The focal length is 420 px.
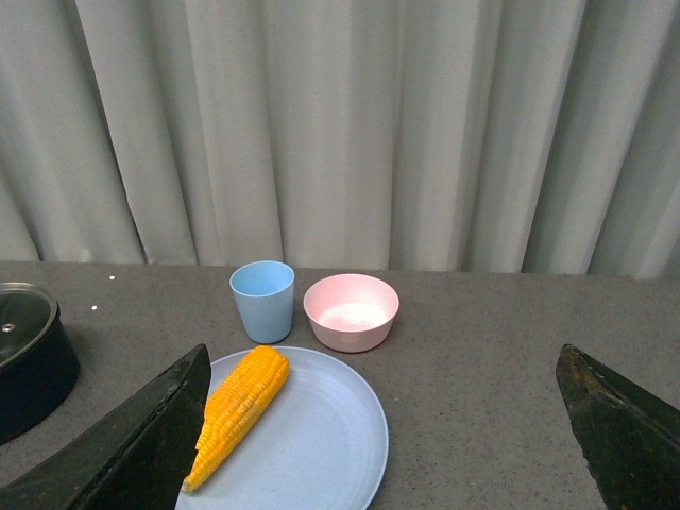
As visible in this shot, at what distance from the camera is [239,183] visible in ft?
1.968

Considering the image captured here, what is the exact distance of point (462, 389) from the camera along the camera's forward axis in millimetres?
460

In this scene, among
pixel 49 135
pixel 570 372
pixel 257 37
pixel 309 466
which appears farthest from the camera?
pixel 49 135

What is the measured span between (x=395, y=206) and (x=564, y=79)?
0.274 m

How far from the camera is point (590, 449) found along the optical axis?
87 millimetres

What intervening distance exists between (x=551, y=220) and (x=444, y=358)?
311 millimetres

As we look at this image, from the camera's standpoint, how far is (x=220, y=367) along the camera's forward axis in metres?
0.439

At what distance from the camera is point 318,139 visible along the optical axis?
570 mm

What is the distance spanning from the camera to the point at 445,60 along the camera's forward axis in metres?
0.520

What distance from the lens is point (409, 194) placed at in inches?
25.04

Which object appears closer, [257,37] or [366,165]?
[257,37]

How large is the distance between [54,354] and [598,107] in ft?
2.314

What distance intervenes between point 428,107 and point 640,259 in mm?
406

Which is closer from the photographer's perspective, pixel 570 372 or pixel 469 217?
pixel 570 372

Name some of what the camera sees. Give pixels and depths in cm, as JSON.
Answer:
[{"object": "corn", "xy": [238, 409], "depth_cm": 38.3}]

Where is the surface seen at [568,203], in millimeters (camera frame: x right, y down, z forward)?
(339, -84, 624)

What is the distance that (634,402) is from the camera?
76mm

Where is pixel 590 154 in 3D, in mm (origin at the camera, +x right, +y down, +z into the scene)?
(343, -145, 576)
